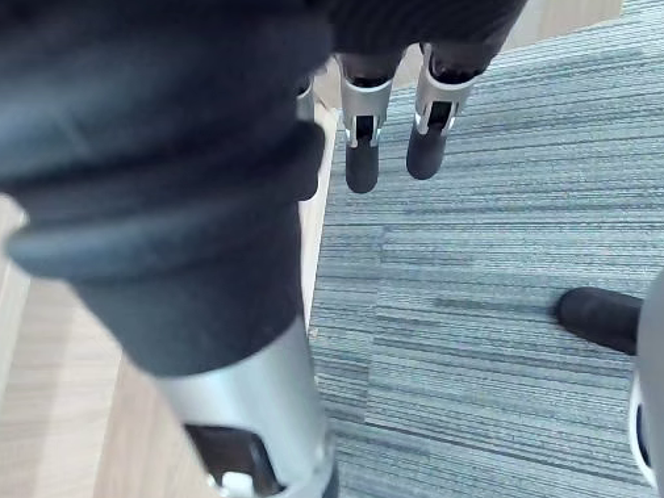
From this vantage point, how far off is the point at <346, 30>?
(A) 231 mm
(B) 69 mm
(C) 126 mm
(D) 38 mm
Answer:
B
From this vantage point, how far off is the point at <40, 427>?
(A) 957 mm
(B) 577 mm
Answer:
B
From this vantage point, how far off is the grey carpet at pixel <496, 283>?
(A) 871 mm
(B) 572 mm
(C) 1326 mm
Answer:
B
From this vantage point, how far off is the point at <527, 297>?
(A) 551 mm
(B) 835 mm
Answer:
A
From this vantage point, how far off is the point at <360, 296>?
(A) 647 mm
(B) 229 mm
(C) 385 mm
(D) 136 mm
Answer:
A
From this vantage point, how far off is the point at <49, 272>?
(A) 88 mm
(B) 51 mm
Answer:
B
